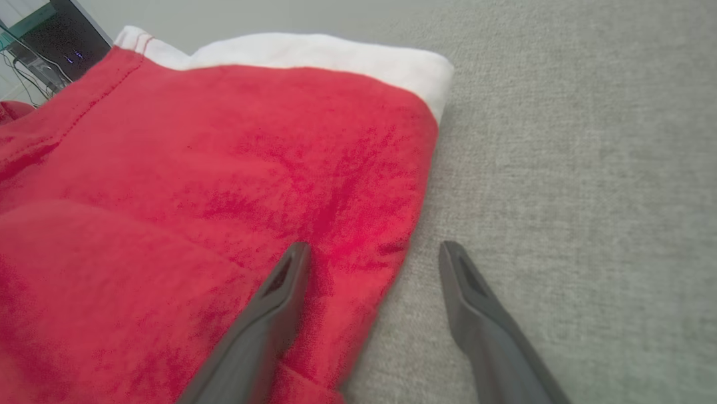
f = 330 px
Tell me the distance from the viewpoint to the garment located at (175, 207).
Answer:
~10.4 cm
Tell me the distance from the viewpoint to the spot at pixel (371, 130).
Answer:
~10.8 cm
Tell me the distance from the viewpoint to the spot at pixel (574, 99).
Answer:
~11.2 cm
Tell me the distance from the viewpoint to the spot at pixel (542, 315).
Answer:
~7.3 cm
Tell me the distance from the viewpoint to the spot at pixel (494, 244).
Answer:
~8.9 cm
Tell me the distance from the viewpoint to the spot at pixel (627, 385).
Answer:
~5.9 cm
